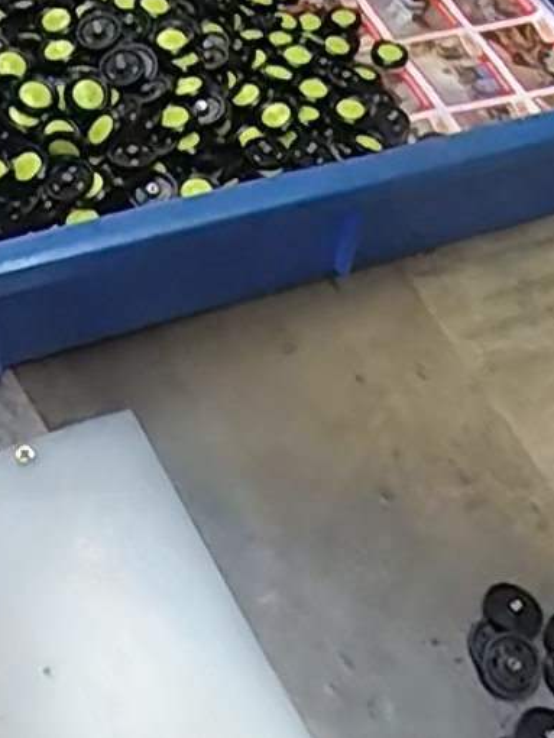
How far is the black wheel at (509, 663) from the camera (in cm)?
32.0
